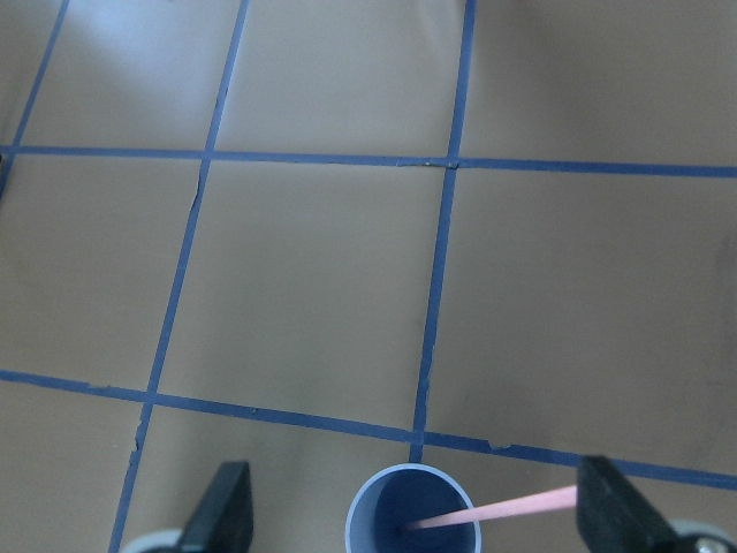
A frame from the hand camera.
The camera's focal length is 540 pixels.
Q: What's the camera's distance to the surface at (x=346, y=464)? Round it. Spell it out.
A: Forty-two centimetres.
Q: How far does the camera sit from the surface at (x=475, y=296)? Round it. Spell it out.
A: Forty-four centimetres.
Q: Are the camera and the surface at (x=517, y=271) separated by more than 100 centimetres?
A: No.
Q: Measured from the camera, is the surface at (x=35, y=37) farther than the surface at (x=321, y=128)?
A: Yes.
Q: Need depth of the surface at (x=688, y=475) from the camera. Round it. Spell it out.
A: Thirty-eight centimetres.
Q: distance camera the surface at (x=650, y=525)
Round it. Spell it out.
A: Eleven centimetres.
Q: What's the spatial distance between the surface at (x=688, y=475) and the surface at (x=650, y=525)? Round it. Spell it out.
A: Thirty-two centimetres.
